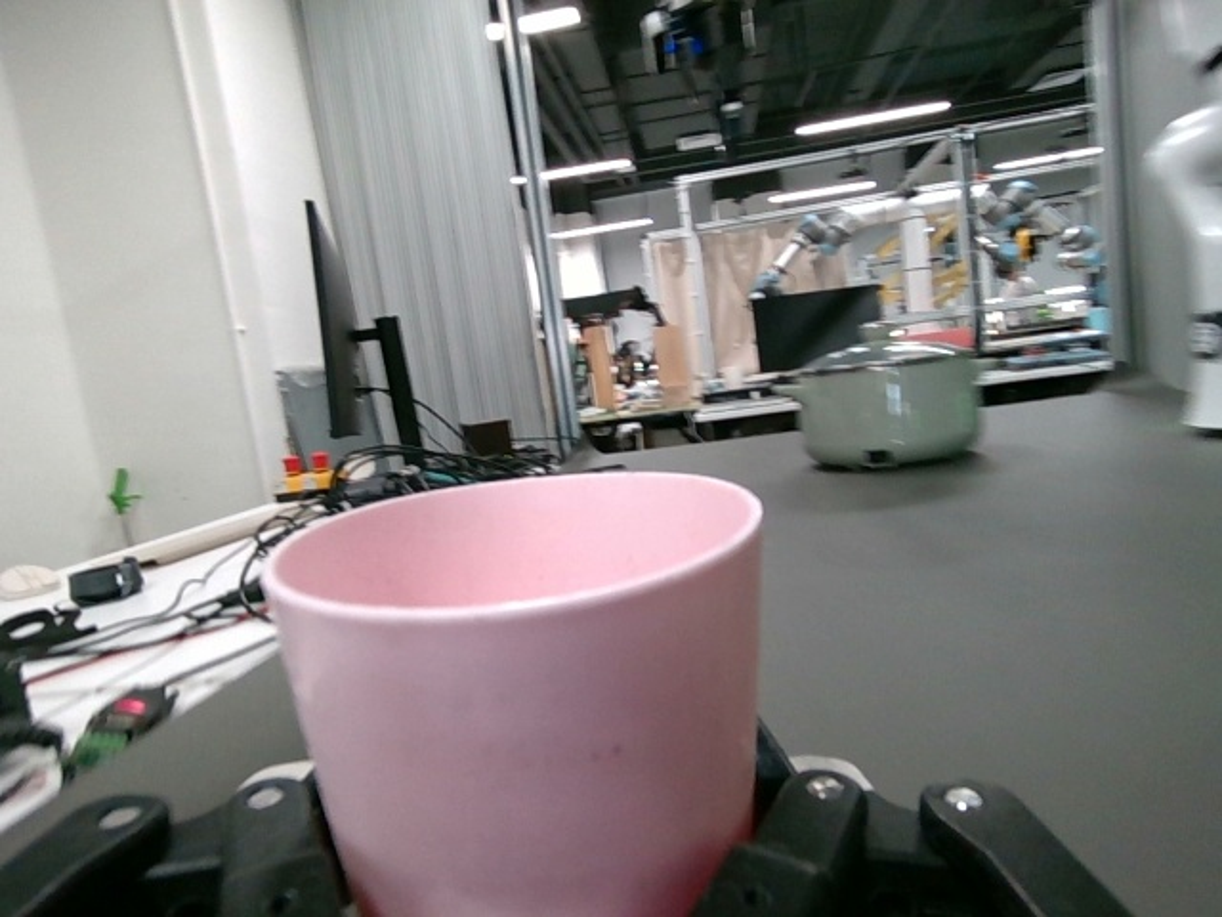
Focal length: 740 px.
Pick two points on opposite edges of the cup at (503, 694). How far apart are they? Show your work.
Real size ≈ 6.1 cm
Edge pixels: (294, 694), (757, 694)
Size in the image = 757 − 294 = 463 px
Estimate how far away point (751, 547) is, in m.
0.099
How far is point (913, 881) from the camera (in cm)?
10.1
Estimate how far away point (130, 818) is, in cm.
10.7
